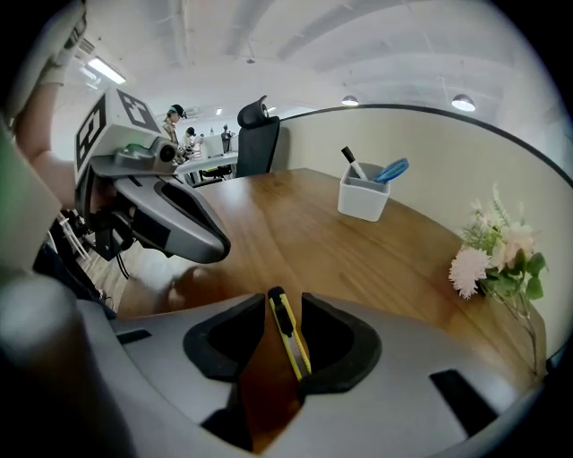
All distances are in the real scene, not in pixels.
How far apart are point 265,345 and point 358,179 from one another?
311 mm

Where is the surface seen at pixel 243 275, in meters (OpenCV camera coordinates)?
(-0.049, 0.058, 0.151)

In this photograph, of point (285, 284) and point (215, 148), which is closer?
point (285, 284)

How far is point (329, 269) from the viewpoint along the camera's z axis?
6.08 inches

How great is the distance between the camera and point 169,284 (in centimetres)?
13.4

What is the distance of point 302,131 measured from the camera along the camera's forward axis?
593mm

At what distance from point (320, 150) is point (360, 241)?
1.631 feet

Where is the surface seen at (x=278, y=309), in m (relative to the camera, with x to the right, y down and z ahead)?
(-0.006, 0.074, 0.111)

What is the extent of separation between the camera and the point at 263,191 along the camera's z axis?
379 millimetres

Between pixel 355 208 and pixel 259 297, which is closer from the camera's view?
pixel 259 297

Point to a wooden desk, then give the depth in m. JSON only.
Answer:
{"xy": [295, 234], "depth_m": 0.213}

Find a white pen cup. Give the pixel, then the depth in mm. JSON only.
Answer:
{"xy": [363, 199], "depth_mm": 222}

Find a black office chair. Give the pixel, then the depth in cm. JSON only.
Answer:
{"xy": [259, 144], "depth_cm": 75.6}

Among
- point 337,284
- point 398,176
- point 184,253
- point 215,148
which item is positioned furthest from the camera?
point 215,148

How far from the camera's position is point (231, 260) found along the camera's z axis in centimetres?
17.1

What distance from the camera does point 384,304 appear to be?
4.35 inches

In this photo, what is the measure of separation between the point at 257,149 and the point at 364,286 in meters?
0.887

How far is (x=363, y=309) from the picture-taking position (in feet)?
0.236

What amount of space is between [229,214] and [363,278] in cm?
26.6

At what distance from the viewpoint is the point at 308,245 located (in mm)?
192
